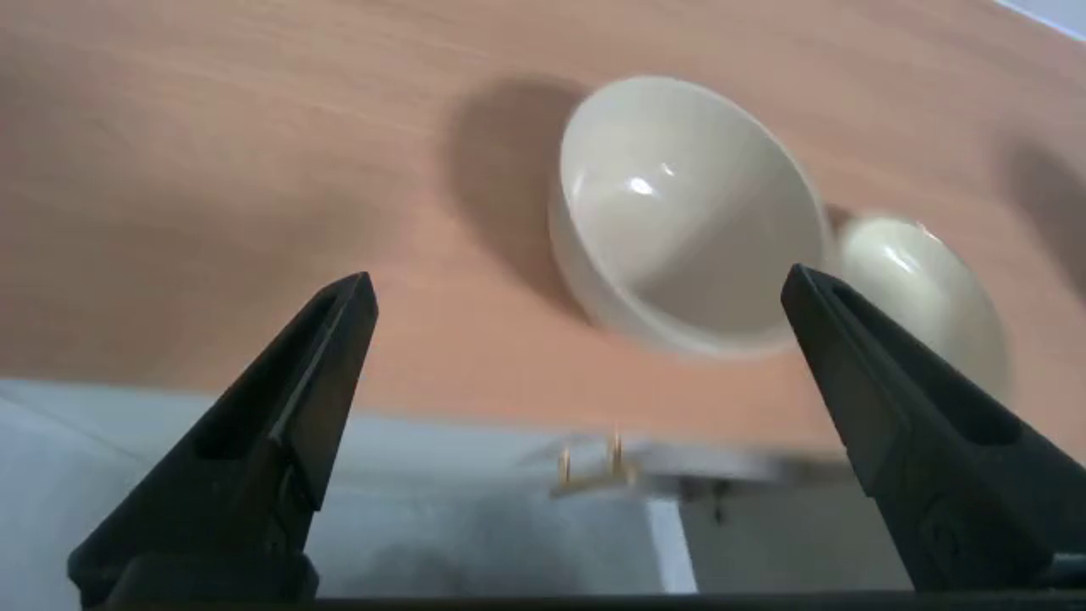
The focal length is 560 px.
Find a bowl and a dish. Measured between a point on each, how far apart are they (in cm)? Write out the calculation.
Bowl: at (688, 213), depth ≈ 30.2 cm
Dish: at (927, 287), depth ≈ 38.0 cm
Offset in the image plane ≈ 19.2 cm
Depth offset = 38.0 - 30.2 = 7.8 cm
Straight-line distance = √(offset in the image plane² + depth offset²) = √(19.2² + 7.8²) = 20.7 cm
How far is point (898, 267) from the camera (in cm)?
37.6
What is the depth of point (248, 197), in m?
0.219
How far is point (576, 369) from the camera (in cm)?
24.4
